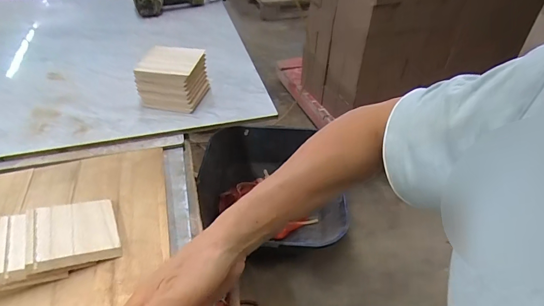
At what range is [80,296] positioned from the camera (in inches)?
14.89

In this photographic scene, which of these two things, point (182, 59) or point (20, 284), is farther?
point (182, 59)

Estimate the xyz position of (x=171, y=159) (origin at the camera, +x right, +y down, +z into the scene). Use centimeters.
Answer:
(-16.3, 1.1, 56.9)

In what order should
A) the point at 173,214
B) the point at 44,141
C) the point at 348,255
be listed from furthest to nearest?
the point at 348,255
the point at 44,141
the point at 173,214

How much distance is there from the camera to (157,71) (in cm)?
59.5

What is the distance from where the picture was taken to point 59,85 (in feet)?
2.227

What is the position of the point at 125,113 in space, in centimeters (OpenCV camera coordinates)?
(-26.6, -7.2, 63.2)

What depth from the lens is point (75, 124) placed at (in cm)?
60.0

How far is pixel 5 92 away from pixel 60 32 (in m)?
0.306

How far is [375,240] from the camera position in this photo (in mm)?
1278

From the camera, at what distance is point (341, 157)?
0.340 metres

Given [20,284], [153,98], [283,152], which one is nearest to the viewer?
[20,284]

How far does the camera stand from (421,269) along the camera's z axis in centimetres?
122.7

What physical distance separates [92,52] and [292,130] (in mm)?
872

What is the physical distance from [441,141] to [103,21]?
37.20 inches

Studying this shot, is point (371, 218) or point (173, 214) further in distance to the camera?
point (371, 218)

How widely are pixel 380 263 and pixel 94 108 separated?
1.029 meters

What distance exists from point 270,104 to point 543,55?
46.0 centimetres

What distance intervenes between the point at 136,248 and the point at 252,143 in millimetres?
1091

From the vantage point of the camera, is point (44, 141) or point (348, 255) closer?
point (44, 141)

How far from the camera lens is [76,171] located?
1.716 feet

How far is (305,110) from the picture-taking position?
181.3 cm

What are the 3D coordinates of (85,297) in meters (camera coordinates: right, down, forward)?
(-0.201, 0.156, 0.377)
